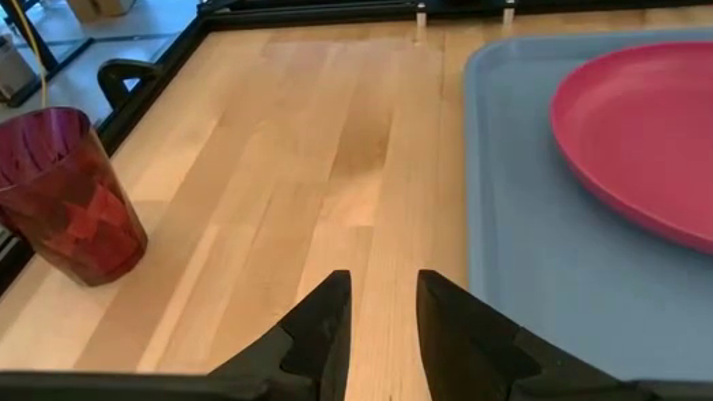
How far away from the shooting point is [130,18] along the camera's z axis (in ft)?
10.76

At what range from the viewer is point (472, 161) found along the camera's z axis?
366 millimetres

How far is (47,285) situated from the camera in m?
0.34

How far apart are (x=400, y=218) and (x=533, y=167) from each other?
12.4 cm

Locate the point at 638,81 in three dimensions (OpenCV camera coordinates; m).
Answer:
(0.262, -0.111, 0.419)

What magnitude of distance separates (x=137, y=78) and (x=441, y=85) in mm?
368

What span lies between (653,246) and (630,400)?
1.071ft

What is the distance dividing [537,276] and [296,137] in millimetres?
259

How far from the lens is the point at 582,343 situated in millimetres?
266

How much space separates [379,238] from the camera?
34.1 cm

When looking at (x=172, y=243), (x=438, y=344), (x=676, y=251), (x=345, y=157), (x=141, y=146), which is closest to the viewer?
(x=438, y=344)

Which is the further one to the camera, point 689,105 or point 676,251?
point 689,105

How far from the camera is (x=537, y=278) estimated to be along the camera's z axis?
300 mm

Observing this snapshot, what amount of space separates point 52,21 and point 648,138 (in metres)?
4.32

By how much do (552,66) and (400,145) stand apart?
20.0 cm

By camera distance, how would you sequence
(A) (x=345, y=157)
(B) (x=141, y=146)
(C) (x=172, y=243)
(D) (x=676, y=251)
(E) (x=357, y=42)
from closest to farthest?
1. (D) (x=676, y=251)
2. (C) (x=172, y=243)
3. (A) (x=345, y=157)
4. (B) (x=141, y=146)
5. (E) (x=357, y=42)

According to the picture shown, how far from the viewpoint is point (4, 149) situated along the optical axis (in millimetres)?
305

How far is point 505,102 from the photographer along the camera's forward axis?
44.0cm

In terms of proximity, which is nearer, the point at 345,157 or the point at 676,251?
the point at 676,251

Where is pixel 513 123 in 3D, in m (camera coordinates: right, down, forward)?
(0.145, -0.071, 0.417)

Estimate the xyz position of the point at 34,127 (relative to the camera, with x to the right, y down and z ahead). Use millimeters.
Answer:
(-234, -53, 312)

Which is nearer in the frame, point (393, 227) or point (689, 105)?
point (393, 227)

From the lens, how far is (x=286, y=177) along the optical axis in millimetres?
403
